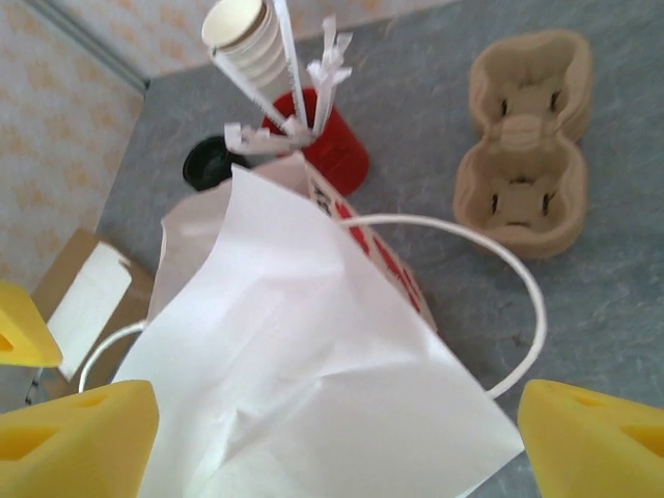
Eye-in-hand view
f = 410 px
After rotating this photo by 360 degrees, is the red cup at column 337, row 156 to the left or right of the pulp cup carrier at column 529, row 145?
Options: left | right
left
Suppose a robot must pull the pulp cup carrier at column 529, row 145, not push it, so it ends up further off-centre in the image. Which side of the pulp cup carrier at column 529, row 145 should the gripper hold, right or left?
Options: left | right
right
